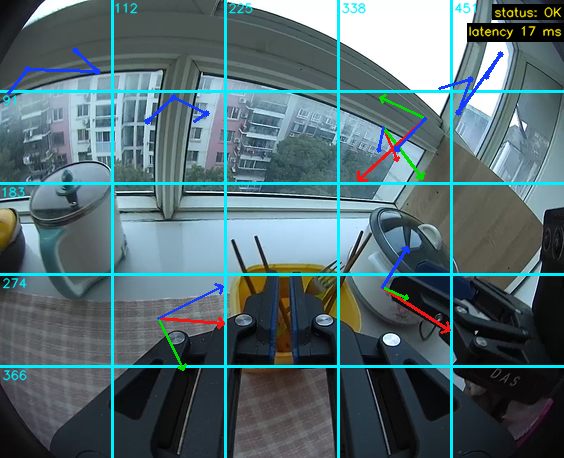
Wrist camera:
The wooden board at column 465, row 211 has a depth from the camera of 574 mm.
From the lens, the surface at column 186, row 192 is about 487 mm away.
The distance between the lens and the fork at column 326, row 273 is 272 mm.
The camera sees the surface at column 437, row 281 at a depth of 139 mm.
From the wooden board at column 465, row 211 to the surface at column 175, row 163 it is 896 mm.
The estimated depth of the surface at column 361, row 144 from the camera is 594 mm.
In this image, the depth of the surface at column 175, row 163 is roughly 389 mm.
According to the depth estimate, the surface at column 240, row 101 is 394 mm from the camera.
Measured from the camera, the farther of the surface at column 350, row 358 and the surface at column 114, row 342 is the surface at column 114, row 342.
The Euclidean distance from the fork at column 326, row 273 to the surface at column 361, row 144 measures 475 mm.
